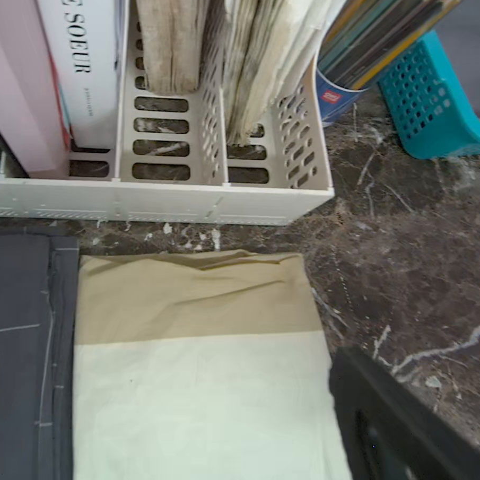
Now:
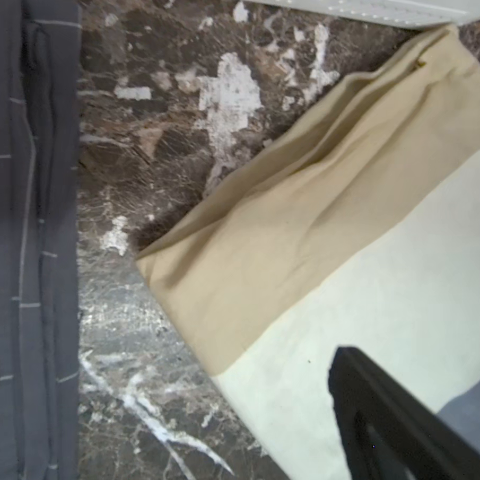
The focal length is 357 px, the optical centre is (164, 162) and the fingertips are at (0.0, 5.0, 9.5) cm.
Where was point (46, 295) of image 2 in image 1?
[55, 416]
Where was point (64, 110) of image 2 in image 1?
[69, 296]
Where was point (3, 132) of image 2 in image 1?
[35, 311]
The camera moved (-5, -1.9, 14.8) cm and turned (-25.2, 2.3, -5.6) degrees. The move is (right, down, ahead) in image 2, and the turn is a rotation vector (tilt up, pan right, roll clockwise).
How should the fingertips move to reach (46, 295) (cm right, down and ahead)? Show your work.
In image 1: (55, 416)
Lens distortion: small, but non-square pixels can throw off triangulation
Estimated depth ~ 17.5 cm
Right of the camera ~ -5.8 cm
Down from the camera ~ 6.1 cm
From the fingertips = (right, down, depth) - fingertips = (-5.8, 6.1, 17.5) - (0.0, 5.0, 9.5) = (-5.8, 1.1, 8.0) cm
Between the fingers? no
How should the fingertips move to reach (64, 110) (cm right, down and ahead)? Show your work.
In image 1: (69, 296)
Lens distortion: small, but non-square pixels can throw off triangulation
Estimated depth ~ 16.6 cm
Right of the camera ~ -4.6 cm
Down from the camera ~ -2.2 cm
From the fingertips = (right, down, depth) - fingertips = (-4.6, -2.2, 16.6) - (0.0, 5.0, 9.5) = (-4.6, -7.2, 7.1) cm
Between the fingers? no
